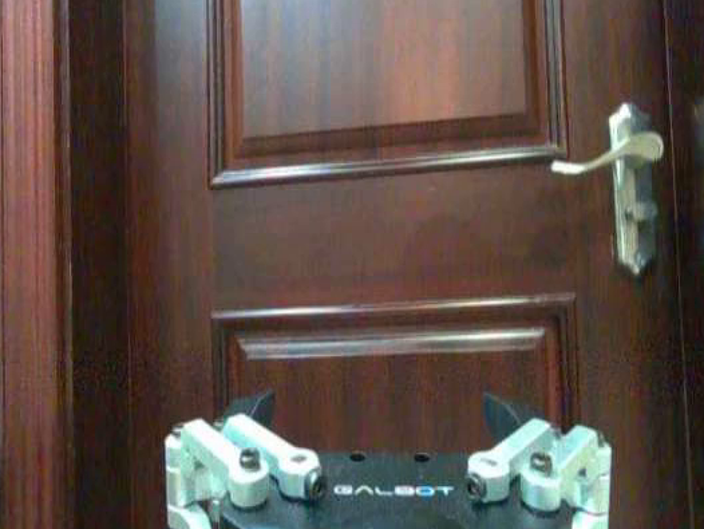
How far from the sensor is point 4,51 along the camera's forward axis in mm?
479

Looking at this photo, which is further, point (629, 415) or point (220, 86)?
point (220, 86)

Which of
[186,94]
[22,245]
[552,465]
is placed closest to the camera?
[552,465]

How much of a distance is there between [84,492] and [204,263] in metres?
0.236

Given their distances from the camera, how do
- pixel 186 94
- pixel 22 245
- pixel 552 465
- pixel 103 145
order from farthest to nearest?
pixel 186 94, pixel 103 145, pixel 22 245, pixel 552 465

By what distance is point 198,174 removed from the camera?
1.866ft

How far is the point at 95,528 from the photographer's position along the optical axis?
0.510m

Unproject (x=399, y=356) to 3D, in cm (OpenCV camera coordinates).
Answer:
(5.9, 8.5, 53.6)

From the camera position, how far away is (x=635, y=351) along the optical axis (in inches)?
19.72

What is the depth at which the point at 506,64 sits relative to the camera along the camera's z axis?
0.530m

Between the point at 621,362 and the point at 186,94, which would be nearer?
the point at 621,362

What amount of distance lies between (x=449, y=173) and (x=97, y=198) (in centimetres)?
42.7

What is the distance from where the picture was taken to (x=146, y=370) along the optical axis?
1.863 ft

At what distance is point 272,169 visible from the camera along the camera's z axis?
1.837 feet

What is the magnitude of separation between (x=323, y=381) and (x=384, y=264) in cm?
13.4

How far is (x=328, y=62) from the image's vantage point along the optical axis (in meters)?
0.556

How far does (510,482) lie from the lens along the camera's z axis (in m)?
0.126

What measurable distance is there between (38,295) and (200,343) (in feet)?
0.583

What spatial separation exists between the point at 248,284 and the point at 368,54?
0.269 meters

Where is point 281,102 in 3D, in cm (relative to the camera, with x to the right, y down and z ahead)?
(-9.0, -15.8, 56.1)

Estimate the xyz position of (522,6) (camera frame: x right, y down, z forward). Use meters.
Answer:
(0.211, -0.240, 0.530)

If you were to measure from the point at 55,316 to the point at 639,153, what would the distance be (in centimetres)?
64.6

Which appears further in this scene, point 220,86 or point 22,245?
point 220,86
